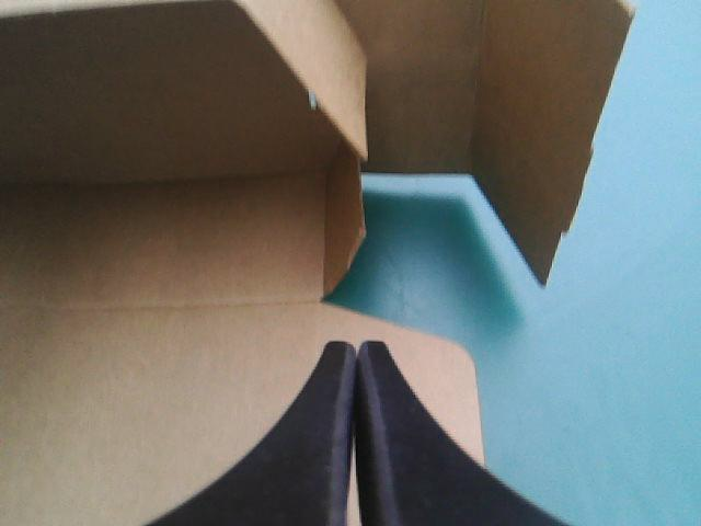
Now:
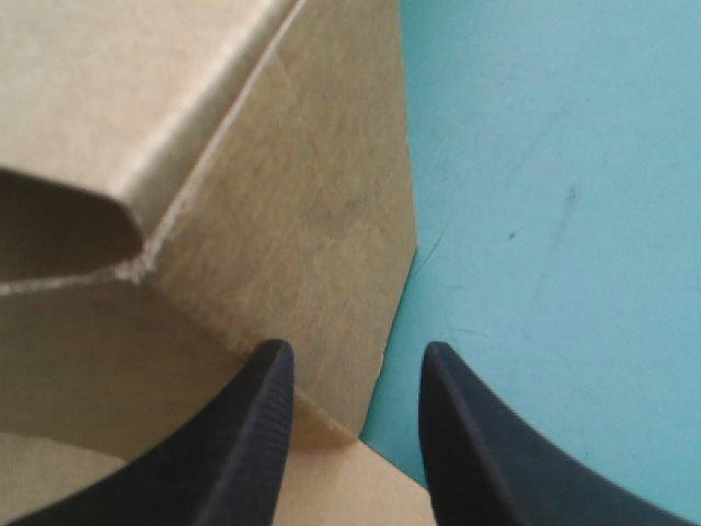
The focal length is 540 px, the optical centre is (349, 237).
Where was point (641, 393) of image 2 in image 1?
[488, 231]
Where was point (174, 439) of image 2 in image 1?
on the gripper
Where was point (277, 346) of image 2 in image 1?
on the gripper
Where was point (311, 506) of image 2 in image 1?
[304, 351]
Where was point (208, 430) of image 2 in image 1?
on the gripper
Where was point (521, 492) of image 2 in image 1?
on the gripper
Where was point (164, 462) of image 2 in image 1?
on the gripper
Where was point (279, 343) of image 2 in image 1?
on the gripper
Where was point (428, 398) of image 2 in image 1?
on the gripper
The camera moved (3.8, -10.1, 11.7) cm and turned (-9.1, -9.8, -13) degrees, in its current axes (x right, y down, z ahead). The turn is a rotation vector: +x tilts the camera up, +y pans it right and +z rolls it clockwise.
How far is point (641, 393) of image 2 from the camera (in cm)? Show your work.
In image 1: (488, 231)
Lens distortion: small
With the camera's turn undone = (488, 231) rotated by (9.1, 9.8, 13) degrees = (601, 187)
Disparity in y = 187 - 393 = -206 px
Pixels from centre = 187 - 237 = -50 px
Depth = (focal length * move down - pixels from centre * move ahead) / disparity = (540 * (-10.1) - (-50) * 11.7) / (-206) = (-5454 - (-585)) / (-206) = -4869 / (-206) = 23.6 cm
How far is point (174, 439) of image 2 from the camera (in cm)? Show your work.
In image 1: it moves with the camera, so can't triangulate
Depth by eye: about 7.9 cm
